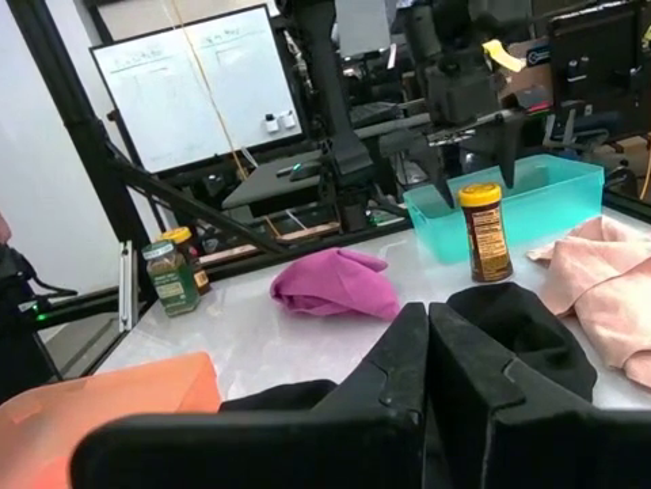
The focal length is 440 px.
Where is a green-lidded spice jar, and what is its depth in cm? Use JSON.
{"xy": [170, 270], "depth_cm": 63.9}
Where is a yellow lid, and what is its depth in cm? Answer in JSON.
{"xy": [480, 194], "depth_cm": 45.1}
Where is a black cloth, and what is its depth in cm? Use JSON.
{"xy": [505, 310], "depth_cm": 33.8}
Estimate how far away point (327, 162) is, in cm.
70.3
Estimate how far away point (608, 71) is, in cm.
224.4
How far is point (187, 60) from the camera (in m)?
2.827
